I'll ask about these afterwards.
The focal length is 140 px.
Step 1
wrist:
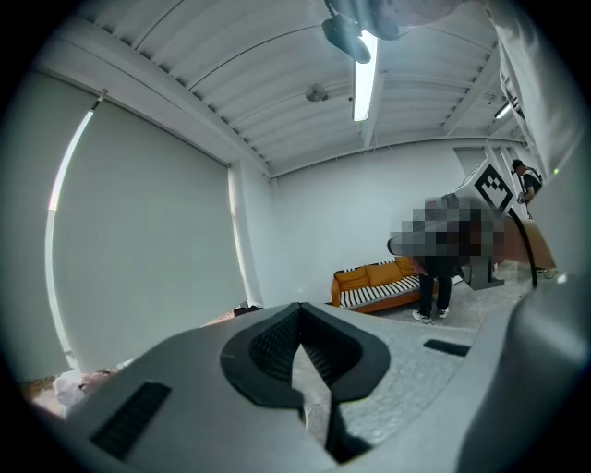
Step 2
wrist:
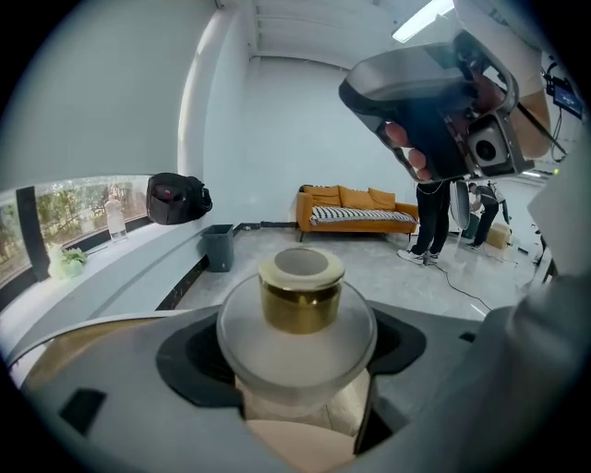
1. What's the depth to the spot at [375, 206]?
Around 1.99 m.
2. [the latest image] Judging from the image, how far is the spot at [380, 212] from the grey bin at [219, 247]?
approx 1.97 m
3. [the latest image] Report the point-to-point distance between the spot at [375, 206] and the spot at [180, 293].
It's about 2.46 m.
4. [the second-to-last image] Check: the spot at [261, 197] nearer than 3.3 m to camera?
Yes
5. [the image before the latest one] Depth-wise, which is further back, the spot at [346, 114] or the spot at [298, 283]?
The spot at [298, 283], by depth.
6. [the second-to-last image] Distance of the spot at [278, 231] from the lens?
The spot at [278, 231] sits about 2.78 m away.
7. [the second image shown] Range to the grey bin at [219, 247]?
The grey bin at [219, 247] sits about 0.87 m away.
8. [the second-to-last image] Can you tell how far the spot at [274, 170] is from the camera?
Estimated at 2.83 m.
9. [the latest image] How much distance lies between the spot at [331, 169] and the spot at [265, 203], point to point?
1.16 m
